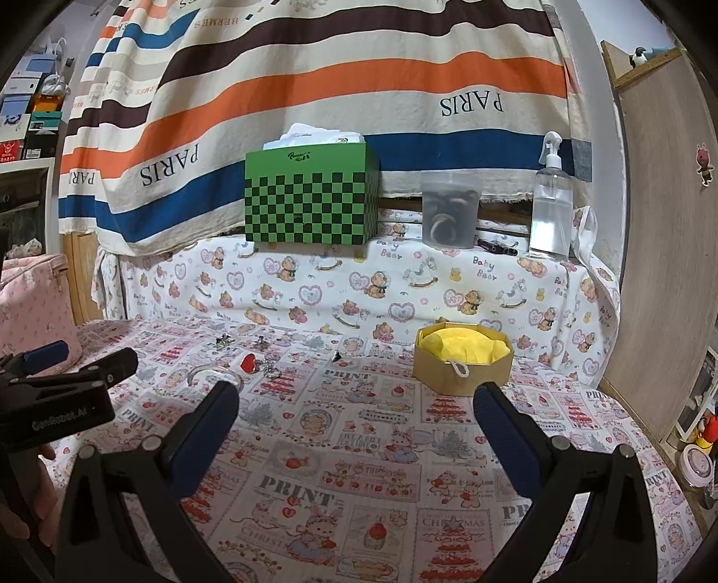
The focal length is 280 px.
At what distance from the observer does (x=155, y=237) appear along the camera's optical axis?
1.299 ft

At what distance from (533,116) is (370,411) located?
496 mm

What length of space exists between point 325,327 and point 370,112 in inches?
13.99

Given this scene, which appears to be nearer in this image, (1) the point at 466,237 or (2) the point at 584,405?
(2) the point at 584,405

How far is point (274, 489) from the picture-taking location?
0.150 meters

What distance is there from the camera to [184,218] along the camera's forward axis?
392 millimetres

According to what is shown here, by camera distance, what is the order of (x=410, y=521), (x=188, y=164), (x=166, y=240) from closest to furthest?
(x=410, y=521) < (x=188, y=164) < (x=166, y=240)

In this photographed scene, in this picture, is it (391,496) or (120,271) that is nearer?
(391,496)

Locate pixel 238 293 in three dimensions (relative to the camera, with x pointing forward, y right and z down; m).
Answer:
(0.420, -0.194, 0.002)

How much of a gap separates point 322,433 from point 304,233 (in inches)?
9.69

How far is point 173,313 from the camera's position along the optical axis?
0.461 meters

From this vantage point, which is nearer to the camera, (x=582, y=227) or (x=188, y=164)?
(x=582, y=227)

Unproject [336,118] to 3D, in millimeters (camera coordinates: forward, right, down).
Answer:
(400, -38, -291)

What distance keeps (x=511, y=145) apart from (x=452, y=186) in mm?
148

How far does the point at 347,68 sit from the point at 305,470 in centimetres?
54.0

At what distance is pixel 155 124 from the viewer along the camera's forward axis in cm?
30.2

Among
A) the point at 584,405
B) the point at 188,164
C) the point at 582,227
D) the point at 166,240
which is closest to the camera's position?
the point at 584,405

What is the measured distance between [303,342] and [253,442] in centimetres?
19.7

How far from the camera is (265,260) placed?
1.301ft

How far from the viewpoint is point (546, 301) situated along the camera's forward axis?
0.332 m

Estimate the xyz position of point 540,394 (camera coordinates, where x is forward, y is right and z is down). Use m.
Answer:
(0.262, 0.217, 0.120)

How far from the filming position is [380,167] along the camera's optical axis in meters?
0.428

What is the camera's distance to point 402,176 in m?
0.424
